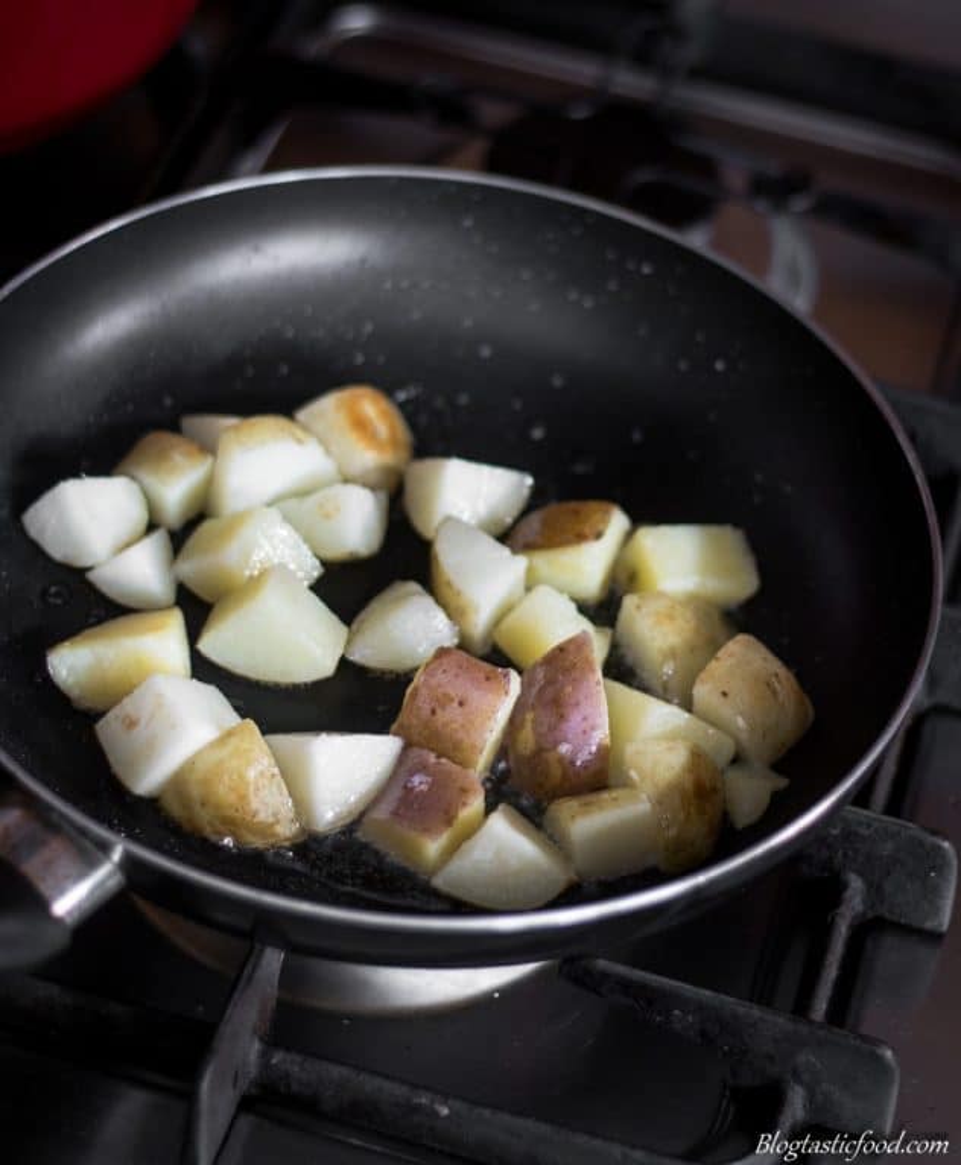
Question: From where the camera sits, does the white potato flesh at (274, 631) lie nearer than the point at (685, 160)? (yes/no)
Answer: Yes.

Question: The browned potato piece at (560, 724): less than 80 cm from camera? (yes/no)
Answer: Yes.

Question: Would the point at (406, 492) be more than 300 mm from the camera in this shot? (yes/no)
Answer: Yes.

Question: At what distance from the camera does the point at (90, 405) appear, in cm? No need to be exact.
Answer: About 67 cm.

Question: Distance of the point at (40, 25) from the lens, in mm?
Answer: About 658 mm.

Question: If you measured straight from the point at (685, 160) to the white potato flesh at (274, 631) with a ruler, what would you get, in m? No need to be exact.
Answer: About 0.24 m.

